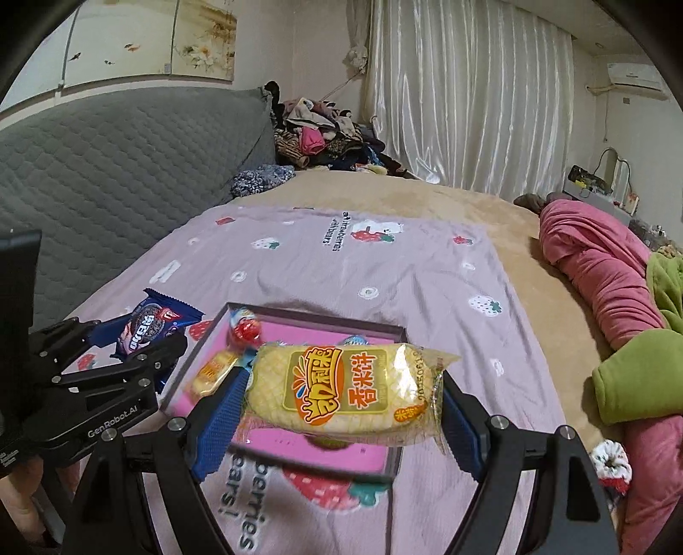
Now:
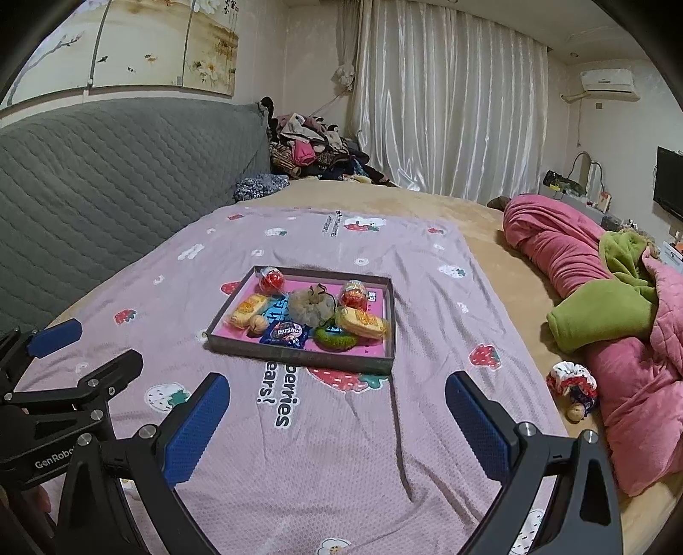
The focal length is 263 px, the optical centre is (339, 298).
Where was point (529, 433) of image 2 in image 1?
on the gripper
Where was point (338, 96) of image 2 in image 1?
[350, 79]
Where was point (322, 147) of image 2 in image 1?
[333, 134]
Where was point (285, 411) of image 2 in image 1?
[250, 530]
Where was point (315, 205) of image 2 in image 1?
[320, 204]
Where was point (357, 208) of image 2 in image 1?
[370, 206]
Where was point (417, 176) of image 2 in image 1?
[437, 167]
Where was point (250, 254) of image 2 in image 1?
[230, 278]
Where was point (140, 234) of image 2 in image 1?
[117, 247]
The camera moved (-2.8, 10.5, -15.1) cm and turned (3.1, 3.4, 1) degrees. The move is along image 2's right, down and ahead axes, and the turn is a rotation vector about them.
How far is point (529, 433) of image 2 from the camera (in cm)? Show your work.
Match in image 1: it moves with the camera, so can't triangulate
Estimated depth ≈ 6.0 cm
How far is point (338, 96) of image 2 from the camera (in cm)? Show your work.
Match in image 1: (350, 79)
Lens distortion: too large to triangulate
Estimated depth ≈ 210.4 cm
